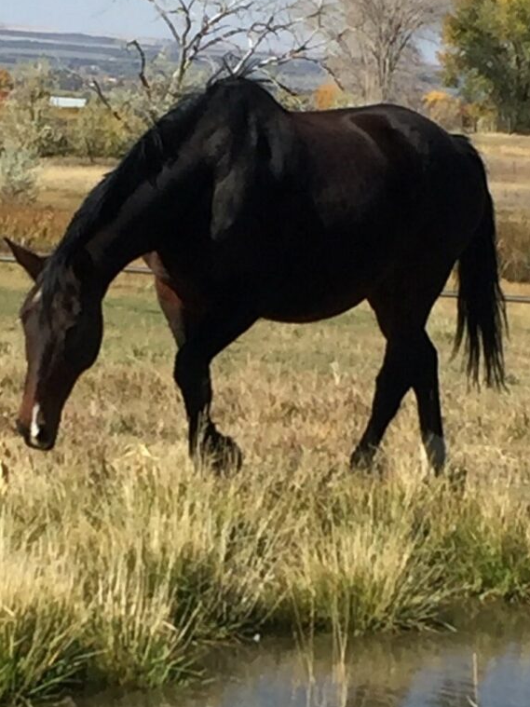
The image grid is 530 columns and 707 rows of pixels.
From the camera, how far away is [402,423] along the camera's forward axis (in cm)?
1145

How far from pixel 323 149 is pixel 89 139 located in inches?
2469

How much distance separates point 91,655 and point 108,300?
63.0ft

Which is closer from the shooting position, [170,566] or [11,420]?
[170,566]

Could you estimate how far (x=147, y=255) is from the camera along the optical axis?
28.3 feet

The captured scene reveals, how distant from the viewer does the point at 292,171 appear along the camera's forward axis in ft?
28.1

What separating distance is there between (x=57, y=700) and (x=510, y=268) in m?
25.5

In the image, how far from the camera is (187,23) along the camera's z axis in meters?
51.1

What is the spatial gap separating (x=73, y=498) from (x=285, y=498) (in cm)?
90

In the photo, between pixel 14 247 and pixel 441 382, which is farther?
pixel 441 382

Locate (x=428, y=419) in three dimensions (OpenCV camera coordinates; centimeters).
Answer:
(87, 35, 955)

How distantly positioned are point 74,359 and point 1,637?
226cm

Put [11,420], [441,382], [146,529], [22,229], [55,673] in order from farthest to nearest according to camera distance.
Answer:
[22,229]
[441,382]
[11,420]
[146,529]
[55,673]

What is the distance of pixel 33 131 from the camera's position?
6971 centimetres

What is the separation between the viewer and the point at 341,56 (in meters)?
76.9

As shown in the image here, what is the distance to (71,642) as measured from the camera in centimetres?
582

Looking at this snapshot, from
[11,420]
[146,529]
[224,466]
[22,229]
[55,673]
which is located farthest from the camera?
[22,229]

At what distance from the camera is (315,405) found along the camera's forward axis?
12068 millimetres

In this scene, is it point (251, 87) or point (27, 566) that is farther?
point (251, 87)

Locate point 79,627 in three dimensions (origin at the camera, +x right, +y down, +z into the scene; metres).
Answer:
(-0.61, 0.90, 5.86)

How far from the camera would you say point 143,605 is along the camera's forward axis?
20.1 feet

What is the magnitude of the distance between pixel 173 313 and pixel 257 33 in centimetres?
4263

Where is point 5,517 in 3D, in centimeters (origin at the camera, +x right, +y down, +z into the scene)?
(-101, 64, 696)
